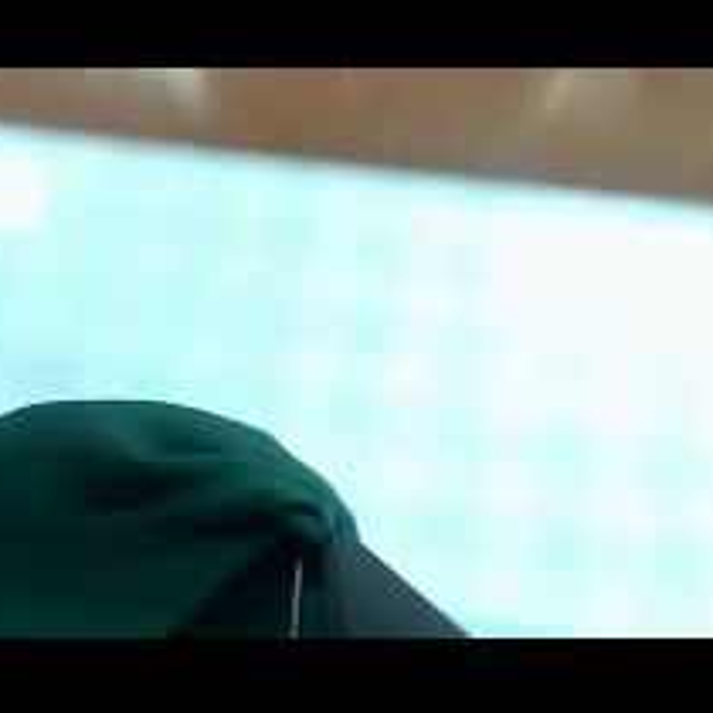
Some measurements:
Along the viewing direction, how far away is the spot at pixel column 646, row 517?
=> The spot at pixel column 646, row 517 sits about 567 mm away.
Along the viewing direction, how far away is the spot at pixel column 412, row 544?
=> The spot at pixel column 412, row 544 sits about 551 mm away.
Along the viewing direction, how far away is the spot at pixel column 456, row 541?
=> The spot at pixel column 456, row 541 sits about 554 mm away.
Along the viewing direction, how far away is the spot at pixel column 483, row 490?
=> The spot at pixel column 483, row 490 sits about 573 mm away.
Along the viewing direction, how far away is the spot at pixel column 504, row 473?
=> The spot at pixel column 504, row 473 sits about 579 mm away.
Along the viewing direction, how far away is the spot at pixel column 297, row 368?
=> The spot at pixel column 297, row 368 sits about 612 mm away.
